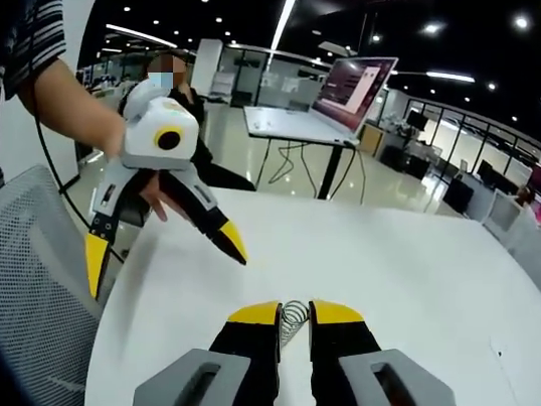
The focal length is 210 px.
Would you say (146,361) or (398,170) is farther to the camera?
(398,170)

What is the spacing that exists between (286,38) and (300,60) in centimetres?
77.2

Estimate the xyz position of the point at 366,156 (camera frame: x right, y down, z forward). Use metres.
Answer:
(2.352, -1.167, 4.797)

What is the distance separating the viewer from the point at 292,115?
613 mm

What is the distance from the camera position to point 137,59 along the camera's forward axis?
370.5cm

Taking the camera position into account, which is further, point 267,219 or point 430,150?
point 430,150

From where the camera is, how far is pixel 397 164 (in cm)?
440.1

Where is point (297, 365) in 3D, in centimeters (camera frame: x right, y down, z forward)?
(2.3, 16.4, 16.9)

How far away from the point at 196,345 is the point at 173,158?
189 mm

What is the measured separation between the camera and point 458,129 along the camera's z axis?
360.1 cm

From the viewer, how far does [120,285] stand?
0.206m

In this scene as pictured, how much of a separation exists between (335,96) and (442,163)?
5464 millimetres

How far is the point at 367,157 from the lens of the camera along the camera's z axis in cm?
467.7

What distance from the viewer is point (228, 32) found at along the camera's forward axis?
4.319m

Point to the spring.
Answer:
(296, 314)

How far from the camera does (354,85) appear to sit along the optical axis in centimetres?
49.2

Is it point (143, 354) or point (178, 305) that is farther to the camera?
point (178, 305)

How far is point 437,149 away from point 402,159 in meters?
1.131
